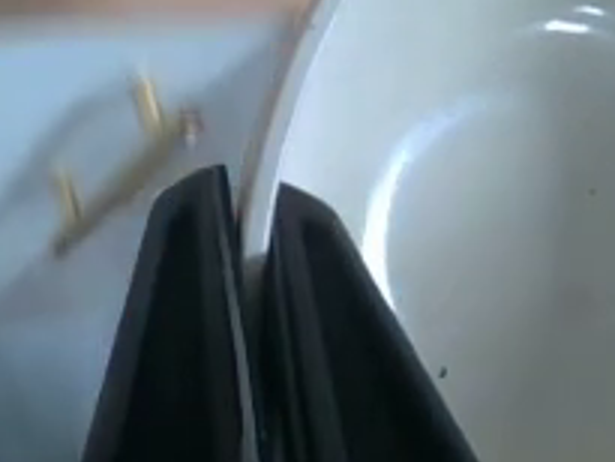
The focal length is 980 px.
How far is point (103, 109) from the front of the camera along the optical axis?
327 mm

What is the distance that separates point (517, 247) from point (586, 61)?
1.28 inches

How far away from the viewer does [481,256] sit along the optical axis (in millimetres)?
169

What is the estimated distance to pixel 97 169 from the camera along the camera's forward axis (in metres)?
0.39

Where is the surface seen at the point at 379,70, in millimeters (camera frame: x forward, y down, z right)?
(149, -24, 10)

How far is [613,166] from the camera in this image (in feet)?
0.57

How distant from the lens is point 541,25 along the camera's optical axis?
16.6 centimetres

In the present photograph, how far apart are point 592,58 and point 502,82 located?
1.6cm

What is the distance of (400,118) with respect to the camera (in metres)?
0.16

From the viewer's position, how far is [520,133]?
170mm

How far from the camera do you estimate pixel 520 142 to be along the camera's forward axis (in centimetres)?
17.0

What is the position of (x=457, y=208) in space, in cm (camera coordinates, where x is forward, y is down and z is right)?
(16.8, -0.4, 2.4)

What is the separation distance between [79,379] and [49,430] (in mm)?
65

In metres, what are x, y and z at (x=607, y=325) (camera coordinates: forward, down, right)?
(0.175, 0.016, 0.050)

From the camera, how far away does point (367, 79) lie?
0.15 m

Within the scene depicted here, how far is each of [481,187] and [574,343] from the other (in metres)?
0.03
